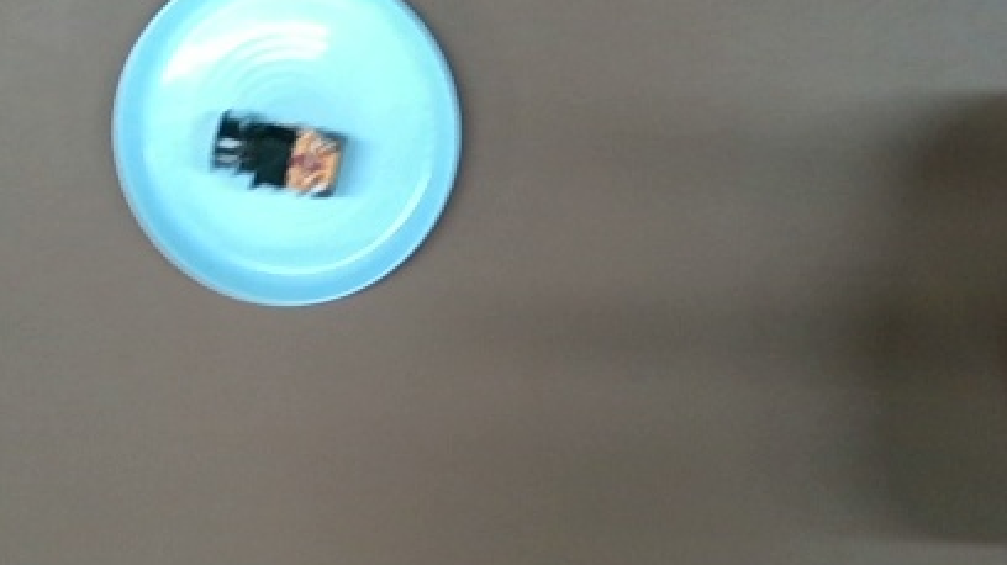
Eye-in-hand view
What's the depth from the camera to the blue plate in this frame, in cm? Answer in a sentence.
From where the picture was taken, the blue plate is about 51.4 cm away.
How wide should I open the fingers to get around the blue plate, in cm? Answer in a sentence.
For the blue plate, the width is 18.8 cm.
